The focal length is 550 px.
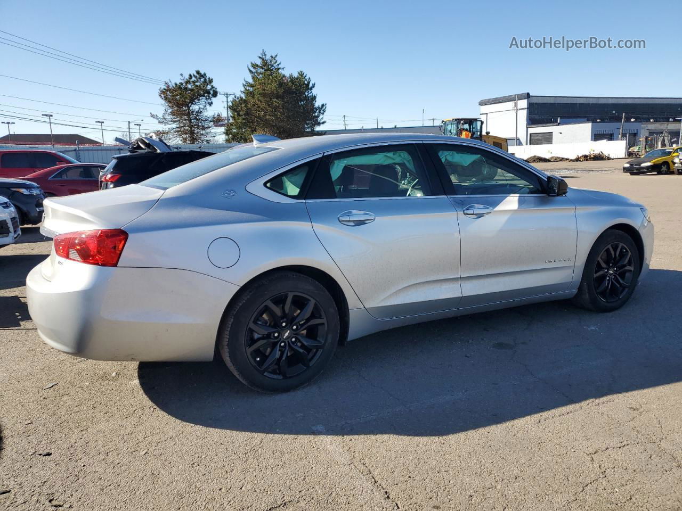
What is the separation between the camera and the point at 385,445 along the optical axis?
286 centimetres

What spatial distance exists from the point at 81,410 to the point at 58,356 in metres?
1.05

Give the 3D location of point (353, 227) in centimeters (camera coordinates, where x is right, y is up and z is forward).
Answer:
(8, 18, 360)

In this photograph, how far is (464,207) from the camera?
405 centimetres

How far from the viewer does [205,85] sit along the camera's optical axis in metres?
51.3

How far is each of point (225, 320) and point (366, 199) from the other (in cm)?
126

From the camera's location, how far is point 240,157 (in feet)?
12.7

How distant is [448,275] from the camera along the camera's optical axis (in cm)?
399

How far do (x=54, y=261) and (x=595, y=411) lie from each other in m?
3.29

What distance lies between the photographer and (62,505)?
2402mm

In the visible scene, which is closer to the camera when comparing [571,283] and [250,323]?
[250,323]

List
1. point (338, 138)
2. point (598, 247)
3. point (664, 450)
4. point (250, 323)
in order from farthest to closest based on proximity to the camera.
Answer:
point (598, 247)
point (338, 138)
point (250, 323)
point (664, 450)

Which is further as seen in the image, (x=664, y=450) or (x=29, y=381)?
(x=29, y=381)

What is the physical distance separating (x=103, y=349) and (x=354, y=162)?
202cm

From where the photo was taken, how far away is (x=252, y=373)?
3.33 m

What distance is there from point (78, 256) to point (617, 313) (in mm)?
4460

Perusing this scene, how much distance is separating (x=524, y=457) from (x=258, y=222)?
6.38 feet

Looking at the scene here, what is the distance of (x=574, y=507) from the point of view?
92.4 inches

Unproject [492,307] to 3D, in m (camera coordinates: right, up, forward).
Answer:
(1.20, -0.41, 4.32)

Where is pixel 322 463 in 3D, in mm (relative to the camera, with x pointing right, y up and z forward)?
(-91, -1032, 2711)

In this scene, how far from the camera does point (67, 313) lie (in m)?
2.99

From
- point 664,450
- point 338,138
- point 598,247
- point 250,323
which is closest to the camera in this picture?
point 664,450
